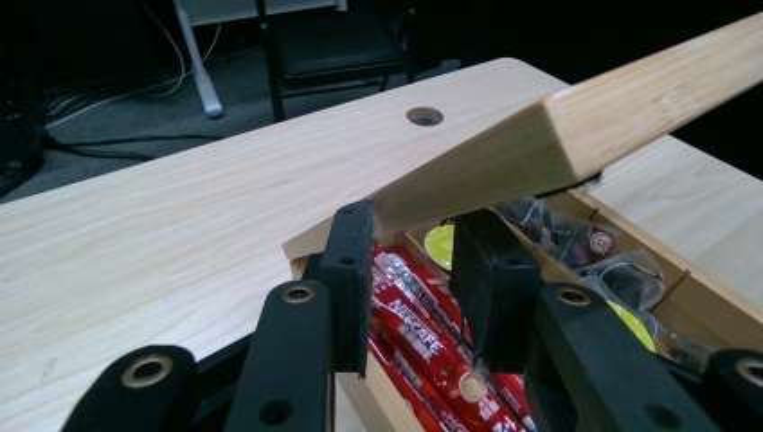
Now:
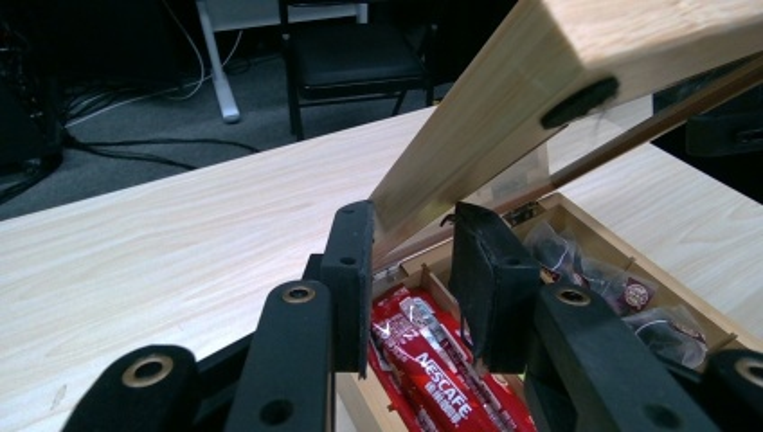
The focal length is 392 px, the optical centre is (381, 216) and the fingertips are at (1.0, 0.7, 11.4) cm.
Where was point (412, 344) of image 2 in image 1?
[386, 293]
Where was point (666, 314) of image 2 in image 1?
[628, 258]
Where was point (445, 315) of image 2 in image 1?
[419, 268]
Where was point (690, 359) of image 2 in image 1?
[649, 296]
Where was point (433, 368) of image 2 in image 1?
[406, 312]
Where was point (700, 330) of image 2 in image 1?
[659, 270]
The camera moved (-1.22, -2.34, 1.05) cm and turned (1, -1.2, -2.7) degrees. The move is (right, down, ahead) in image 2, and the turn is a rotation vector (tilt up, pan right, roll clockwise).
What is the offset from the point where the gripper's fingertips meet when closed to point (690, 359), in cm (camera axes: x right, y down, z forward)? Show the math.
Same point in image 1: (649, 296)
Lens distortion: small
Corrected for the turn = (649, 296) rotated by (-1, 1.2, 2.7) degrees = (658, 317)
Shift in y = 317 − 359 = -42 px
Pixels from centre = 317 − 216 = 101 px
Depth = (focal length × move down − pixels from centre × move ahead) / shift = (392 × (-2.34) − 101 × 1.05) / (-42) = (-917.28 − 106.05) / (-42) = -1023.33 / (-42) = 24.4 cm
Right of the camera ≈ 19.4 cm
Down from the camera ≈ 9.0 cm
Offset = (right, down, depth) − fingertips = (19.4, 9.0, 24.4) − (1.0, 0.7, 11.4) = (18.4, 8.3, 13.0) cm
If I closed now, would that point be between the fingertips? no
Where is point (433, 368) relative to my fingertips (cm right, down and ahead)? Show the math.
Same point in image 1: (406, 312)
Lens distortion: small
Corrected for the turn = (406, 312) rotated by (-1, 1.2, 2.7) degrees = (410, 321)
Shift in y = 321 − 368 = -47 px
Pixels from centre = 321 − 216 = 105 px
Depth = (focal length × move down − pixels from centre × move ahead) / shift = (392 × (-2.34) − 105 × 1.05) / (-47) = (-917.28 − 110.25) / (-47) = -1027.53 / (-47) = 21.9 cm
Right of the camera = (x − centre x) × depth / focal length = (433 − 381) × 21.9 / 392 = 2.9 cm
Down from the camera = (y − centre y) × depth / focal length = (368 − 216) × 21.9 / 392 = 8.5 cm
Offset = (right, down, depth) − fingertips = (2.9, 8.5, 21.9) − (1.0, 0.7, 11.4) = (1.9, 7.8, 10.5) cm
If I closed now, would that point be between the fingertips? no
